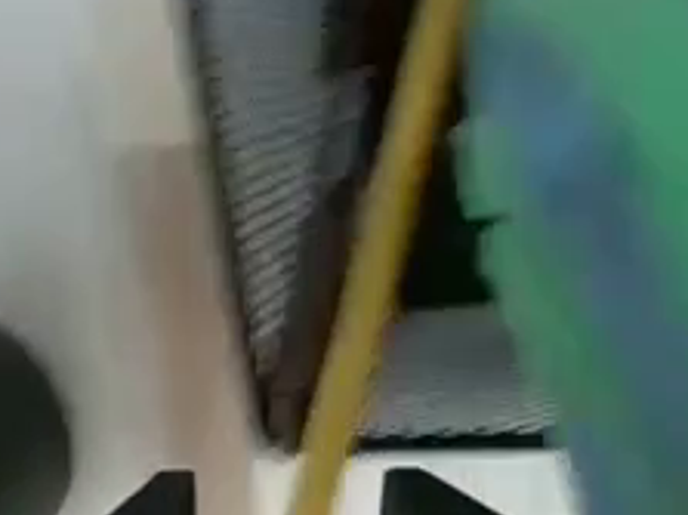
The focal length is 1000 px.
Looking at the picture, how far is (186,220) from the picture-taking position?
10.78 inches

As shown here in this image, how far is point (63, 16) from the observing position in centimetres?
27.2

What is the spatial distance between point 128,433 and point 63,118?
0.312 feet

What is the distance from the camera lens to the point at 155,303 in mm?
282

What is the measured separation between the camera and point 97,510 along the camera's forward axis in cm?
30.4

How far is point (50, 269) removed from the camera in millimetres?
290

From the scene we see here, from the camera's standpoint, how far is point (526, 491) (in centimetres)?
26.1

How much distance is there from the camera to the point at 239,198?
0.161 metres

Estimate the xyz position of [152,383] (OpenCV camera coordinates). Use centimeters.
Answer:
(-5.7, 3.7, 28.8)

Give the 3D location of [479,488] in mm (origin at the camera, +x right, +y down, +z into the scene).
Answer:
(35, 61, 265)

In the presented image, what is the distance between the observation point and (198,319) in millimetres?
279

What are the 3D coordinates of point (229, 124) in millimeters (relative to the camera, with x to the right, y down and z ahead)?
(-19, -21, 159)

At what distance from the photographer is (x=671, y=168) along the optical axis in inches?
3.03
